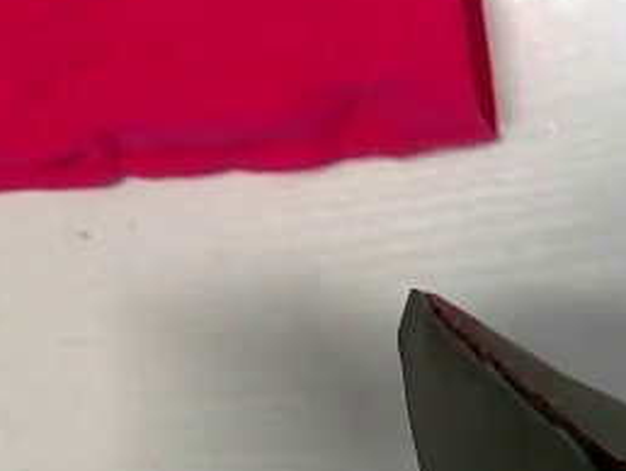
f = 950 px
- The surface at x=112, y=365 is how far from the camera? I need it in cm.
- 23.9 centimeters
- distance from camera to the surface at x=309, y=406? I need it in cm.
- 22.4 centimeters
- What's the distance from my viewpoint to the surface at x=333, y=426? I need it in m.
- 0.223 meters
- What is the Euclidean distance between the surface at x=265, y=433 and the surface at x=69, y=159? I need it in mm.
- 82 millimeters
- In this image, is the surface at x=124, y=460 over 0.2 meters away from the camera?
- Yes
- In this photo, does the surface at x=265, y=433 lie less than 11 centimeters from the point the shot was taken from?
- No
